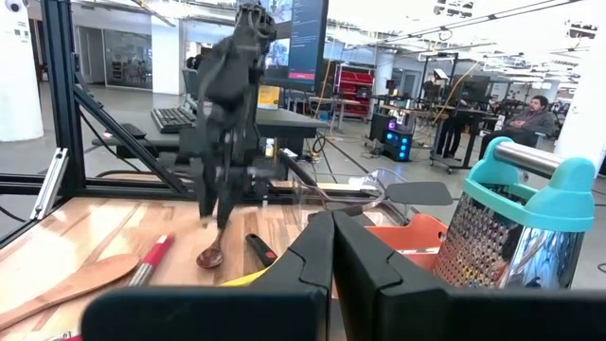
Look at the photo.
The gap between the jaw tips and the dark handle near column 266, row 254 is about 406 millimetres.
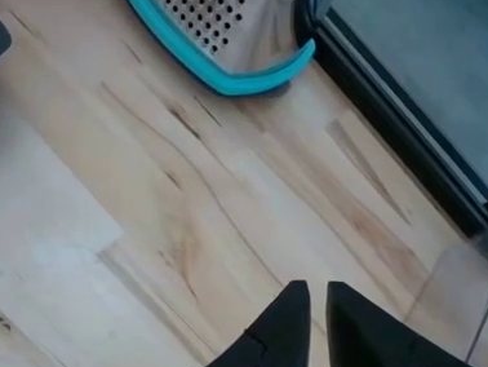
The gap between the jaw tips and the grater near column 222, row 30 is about 205 millimetres.
